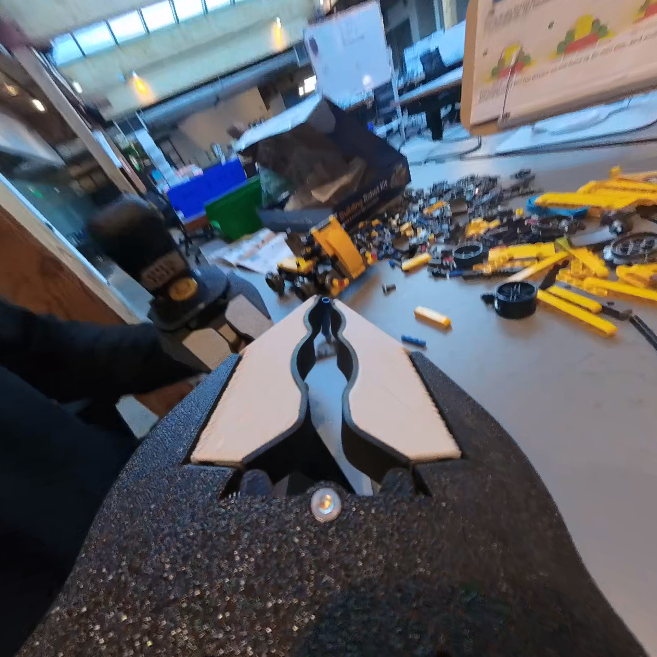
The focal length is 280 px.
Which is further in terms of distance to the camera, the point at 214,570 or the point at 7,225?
the point at 7,225

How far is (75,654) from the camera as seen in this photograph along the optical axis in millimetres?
36

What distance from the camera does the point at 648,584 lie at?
0.367 feet

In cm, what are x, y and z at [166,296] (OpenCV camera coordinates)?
(-14.8, -2.9, 25.2)

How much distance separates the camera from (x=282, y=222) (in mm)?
659

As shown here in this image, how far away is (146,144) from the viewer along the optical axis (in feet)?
12.303

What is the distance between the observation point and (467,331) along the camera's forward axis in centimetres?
24.5

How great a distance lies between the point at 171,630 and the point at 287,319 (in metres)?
0.089

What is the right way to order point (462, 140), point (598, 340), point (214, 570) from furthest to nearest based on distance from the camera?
point (462, 140) → point (598, 340) → point (214, 570)

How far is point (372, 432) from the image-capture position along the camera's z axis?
6.9 cm

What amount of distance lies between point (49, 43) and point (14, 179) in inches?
81.19

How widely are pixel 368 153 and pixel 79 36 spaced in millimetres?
6802

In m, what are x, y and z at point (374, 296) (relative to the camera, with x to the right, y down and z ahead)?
(0.056, -0.040, 0.340)

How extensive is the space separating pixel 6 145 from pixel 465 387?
6.796 meters

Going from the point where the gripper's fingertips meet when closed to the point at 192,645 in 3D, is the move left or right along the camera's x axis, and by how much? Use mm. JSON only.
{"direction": "left", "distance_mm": 18}

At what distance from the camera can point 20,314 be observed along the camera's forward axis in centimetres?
33.2

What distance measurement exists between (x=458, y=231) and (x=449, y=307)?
147 millimetres

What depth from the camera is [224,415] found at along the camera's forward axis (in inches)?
2.89

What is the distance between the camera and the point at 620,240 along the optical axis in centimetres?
24.0

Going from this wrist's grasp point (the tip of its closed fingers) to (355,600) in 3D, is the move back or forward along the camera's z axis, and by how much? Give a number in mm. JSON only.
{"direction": "back", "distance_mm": 112}

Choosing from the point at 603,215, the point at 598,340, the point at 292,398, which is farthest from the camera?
the point at 603,215

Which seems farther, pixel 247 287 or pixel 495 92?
pixel 495 92

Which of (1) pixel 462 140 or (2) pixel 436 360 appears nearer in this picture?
(2) pixel 436 360

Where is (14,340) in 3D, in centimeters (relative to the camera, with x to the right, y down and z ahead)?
(-36.0, 1.4, 31.6)

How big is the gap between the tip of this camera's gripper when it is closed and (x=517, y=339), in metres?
0.167

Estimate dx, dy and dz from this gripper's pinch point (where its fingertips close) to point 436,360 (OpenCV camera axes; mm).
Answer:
(92, 41, 80)

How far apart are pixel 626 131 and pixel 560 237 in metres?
0.338
